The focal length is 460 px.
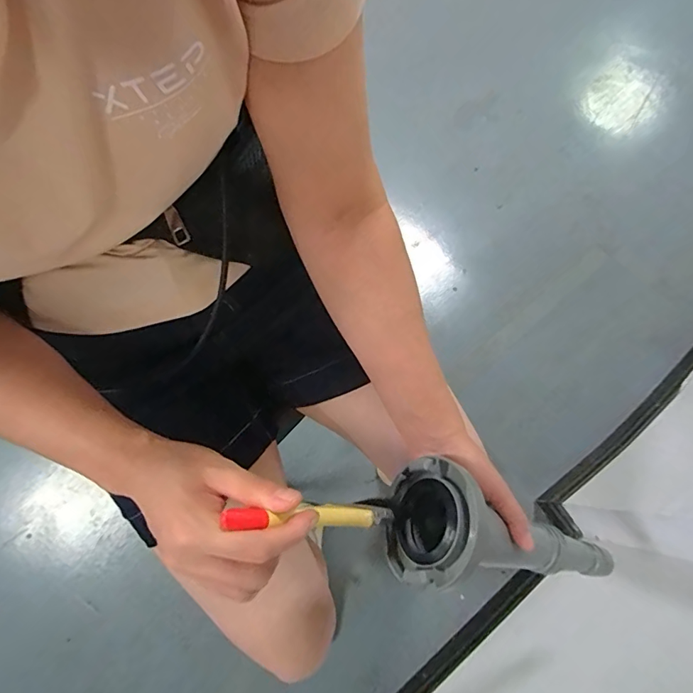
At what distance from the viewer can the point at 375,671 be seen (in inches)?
33.93

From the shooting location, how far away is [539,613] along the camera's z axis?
769mm

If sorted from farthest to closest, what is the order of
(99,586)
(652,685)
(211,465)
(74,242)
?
(99,586)
(652,685)
(211,465)
(74,242)

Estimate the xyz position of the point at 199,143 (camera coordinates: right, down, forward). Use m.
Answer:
(-0.085, -0.117, 0.263)

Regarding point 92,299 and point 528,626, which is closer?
point 92,299

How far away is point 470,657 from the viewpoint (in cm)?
78.4

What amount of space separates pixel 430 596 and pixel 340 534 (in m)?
0.212

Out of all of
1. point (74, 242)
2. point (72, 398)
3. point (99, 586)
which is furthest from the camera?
point (99, 586)

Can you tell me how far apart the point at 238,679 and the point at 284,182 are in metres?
0.946

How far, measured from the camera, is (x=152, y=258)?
356 mm

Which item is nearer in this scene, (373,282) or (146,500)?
(146,500)

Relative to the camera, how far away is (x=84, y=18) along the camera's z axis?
0.178 meters

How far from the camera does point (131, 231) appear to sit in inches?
11.37

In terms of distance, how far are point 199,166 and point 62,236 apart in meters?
0.088

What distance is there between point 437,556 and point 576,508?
590 millimetres

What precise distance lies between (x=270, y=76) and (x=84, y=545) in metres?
1.031

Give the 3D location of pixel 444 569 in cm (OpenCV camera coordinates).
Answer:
(7.6, 17.4, 35.7)

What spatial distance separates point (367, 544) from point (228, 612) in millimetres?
552

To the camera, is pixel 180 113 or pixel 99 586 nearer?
pixel 180 113

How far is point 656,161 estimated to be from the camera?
1.361 m

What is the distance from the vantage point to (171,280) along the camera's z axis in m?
0.364

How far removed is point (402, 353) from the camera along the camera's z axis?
39.1 centimetres

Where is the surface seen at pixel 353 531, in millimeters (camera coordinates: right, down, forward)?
(14, 385, 952)
